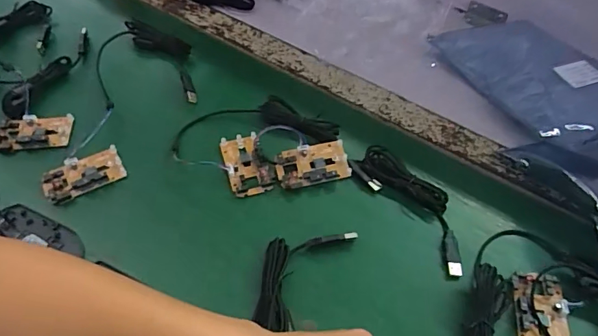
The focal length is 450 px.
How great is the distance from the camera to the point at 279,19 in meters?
0.680

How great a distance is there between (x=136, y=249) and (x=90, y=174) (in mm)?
102

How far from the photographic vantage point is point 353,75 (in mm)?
609

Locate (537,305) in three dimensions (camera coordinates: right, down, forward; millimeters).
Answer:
(222, 128, 414)

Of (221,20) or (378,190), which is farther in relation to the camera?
(221,20)

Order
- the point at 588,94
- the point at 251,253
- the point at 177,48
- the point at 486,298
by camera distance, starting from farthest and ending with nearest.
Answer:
the point at 177,48, the point at 588,94, the point at 251,253, the point at 486,298

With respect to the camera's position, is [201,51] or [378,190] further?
[201,51]

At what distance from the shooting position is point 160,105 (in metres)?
0.564

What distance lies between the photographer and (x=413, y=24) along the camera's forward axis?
2.226 feet

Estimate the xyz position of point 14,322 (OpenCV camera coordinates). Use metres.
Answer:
(-0.189, 0.103, 0.307)

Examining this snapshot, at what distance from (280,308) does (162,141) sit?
0.821ft

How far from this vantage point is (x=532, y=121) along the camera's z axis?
534mm

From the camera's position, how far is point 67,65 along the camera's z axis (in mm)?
597

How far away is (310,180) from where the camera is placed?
1.616ft

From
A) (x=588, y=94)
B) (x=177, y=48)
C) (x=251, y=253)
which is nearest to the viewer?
(x=251, y=253)

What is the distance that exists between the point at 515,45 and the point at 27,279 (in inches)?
24.11

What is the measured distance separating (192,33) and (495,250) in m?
0.492

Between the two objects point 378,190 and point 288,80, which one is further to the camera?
point 288,80

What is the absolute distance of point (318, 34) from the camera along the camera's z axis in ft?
2.154

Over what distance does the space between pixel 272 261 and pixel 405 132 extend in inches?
9.60

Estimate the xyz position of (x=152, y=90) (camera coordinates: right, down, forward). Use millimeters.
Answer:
(-185, -98, 576)

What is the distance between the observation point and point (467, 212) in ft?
1.580

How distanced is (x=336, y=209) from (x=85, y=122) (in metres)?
0.328
